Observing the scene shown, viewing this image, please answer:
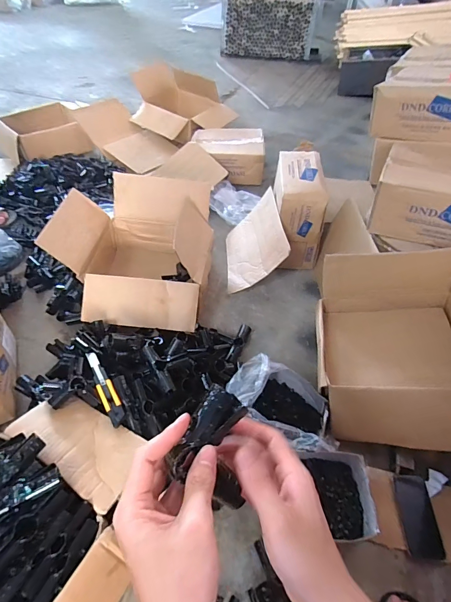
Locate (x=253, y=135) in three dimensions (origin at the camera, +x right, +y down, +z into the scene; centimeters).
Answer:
(13.7, -82.0, 171.5)

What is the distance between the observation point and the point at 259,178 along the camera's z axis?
160.1cm

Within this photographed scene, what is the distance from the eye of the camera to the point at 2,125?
1.614 m

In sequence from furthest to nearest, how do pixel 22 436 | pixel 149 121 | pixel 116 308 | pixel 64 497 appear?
1. pixel 149 121
2. pixel 116 308
3. pixel 22 436
4. pixel 64 497

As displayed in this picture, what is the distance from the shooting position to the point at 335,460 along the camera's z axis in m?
0.709

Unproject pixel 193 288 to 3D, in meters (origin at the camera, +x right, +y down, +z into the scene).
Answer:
(-0.089, -0.035, 0.952)

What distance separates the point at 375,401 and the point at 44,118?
1.965 meters

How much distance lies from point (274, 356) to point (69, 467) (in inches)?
21.46

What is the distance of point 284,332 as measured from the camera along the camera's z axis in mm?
1056

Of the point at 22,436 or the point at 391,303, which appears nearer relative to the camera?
the point at 22,436

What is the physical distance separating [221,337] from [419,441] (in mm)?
536

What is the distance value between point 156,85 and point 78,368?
1.878 m

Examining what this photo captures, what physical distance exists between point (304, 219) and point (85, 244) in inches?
25.89

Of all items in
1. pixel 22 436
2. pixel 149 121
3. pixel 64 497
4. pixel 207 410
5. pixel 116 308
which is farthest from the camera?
pixel 149 121

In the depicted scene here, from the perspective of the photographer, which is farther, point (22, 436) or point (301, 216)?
point (301, 216)

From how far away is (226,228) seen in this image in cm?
133.9

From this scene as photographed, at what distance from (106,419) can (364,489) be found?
529 millimetres

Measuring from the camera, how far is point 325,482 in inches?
27.27

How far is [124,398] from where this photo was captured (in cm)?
72.9

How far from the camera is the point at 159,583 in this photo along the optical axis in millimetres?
223

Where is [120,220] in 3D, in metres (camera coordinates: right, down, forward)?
(-0.345, -0.265, 1.138)

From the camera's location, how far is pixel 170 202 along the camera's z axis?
1.139 metres

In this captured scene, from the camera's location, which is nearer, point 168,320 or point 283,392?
point 283,392
